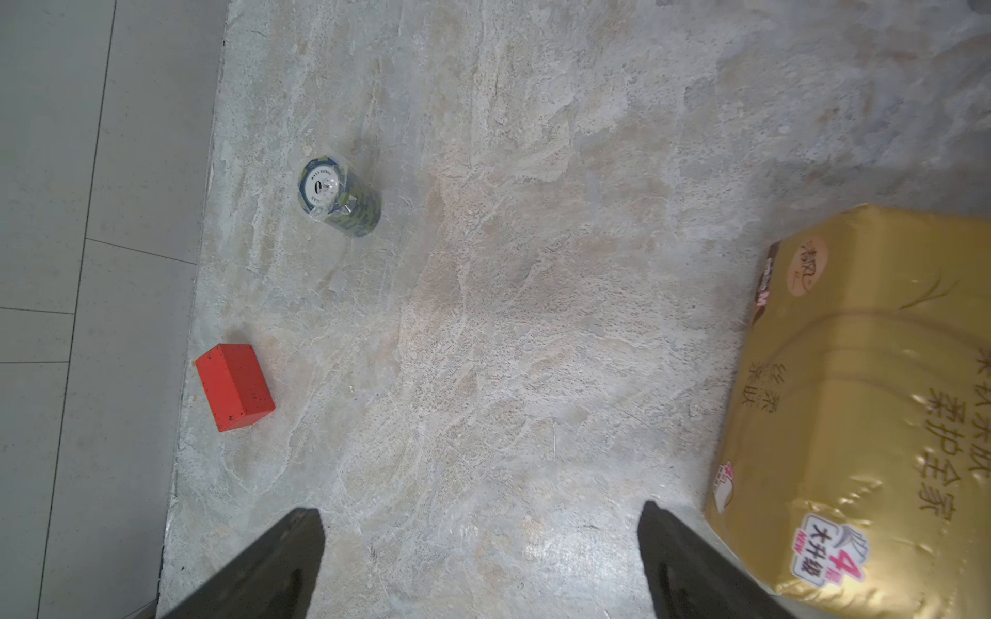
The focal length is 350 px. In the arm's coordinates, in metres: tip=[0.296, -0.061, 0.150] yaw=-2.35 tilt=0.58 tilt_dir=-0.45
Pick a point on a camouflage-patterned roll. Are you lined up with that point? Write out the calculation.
Camouflage-patterned roll: pixel (339, 195)
Going straight down, the gripper lands at: (528, 420)
Offset right in the picture: about -0.115 m
Offset up in the picture: about 0.139 m
Picture right, in the arm's axes = (cos(yaw), sin(yaw)) = (cos(-2.35), sin(-2.35)) = (-0.703, -0.711)
Picture up, in the arm's axes = (-sin(yaw), cos(yaw)) = (0.711, -0.703)
Move = offset right * picture right + offset up * picture up = -0.115 * (-0.703, -0.711) + 0.139 * (0.711, -0.703) = (0.180, -0.016) m
New position = tip + move = (0.296, -0.061) + (0.180, -0.016) = (0.476, -0.077) m
Distance to move = sqrt(0.180^2 + (-0.016)^2) = 0.181 m
Lined up (within 0.02 m)? 0.181 >= 0.02, so no
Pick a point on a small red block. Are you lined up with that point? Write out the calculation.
Small red block: pixel (234, 387)
Going straight down, the gripper lands at: (528, 420)
Offset right in the picture: about -0.215 m
Offset up in the picture: about 0.021 m
Picture right, in the arm's axes = (cos(yaw), sin(yaw)) = (cos(-2.35), sin(-2.35)) = (-0.703, -0.711)
Picture up, in the arm's axes = (-sin(yaw), cos(yaw)) = (0.711, -0.703)
Move = offset right * picture right + offset up * picture up = -0.215 * (-0.703, -0.711) + 0.021 * (0.711, -0.703) = (0.166, 0.138) m
New position = tip + move = (0.296, -0.061) + (0.166, 0.138) = (0.462, 0.077) m
Distance to move = sqrt(0.166^2 + 0.138^2) = 0.216 m
Lined up (within 0.02 m)? 0.216 >= 0.02, so no
